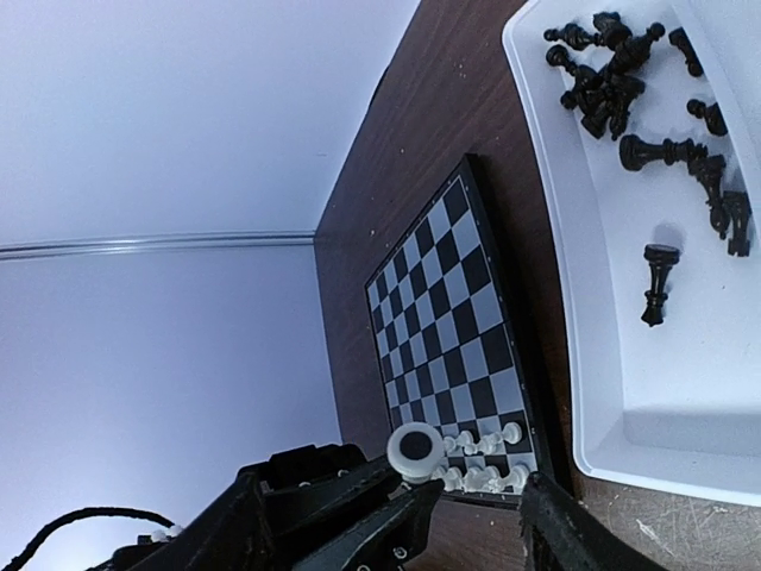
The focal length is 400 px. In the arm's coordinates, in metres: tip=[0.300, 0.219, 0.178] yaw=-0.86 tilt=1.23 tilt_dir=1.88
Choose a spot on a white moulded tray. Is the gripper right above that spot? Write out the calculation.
White moulded tray: at (667, 395)
Spot straight below the gripper: (704, 386)
Error right in the image ≈ -0.021 m
Error up in the image ≈ -0.009 m
Image right, in the arm's axes = (cos(yaw), sin(yaw)) = (cos(-0.86), sin(-0.86)) = (0.652, -0.758)
Image up, in the arm's axes = (-sin(yaw), cos(yaw)) = (0.758, 0.652)
Move = error right · image right + error up · image up = -0.021 · (0.652, -0.758) + (-0.009) · (0.758, 0.652) = (-0.021, 0.010) m
Goal = tip + move = (0.300, 0.219) + (-0.021, 0.010) = (0.279, 0.229) m
Distance to move = √((-0.021)² + 0.010²) = 0.023 m
Lined up (within 0.02 m)? 0.023 ≥ 0.02, so no
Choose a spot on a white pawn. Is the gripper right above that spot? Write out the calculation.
White pawn: at (511, 431)
Spot straight below the gripper: (704, 386)
Error right in the image ≈ -0.128 m
Error up in the image ≈ -0.057 m
Image right, in the arm's axes = (cos(yaw), sin(yaw)) = (cos(-0.86), sin(-0.86)) = (0.652, -0.758)
Image up, in the arm's axes = (-sin(yaw), cos(yaw)) = (0.758, 0.652)
Move = error right · image right + error up · image up = -0.128 · (0.652, -0.758) + (-0.057) · (0.758, 0.652) = (-0.127, 0.060) m
Goal = tip + move = (0.300, 0.219) + (-0.127, 0.060) = (0.173, 0.279) m
Distance to move = √((-0.127)² + 0.060²) = 0.140 m
Lined up (within 0.02 m)? 0.140 ≥ 0.02, so no
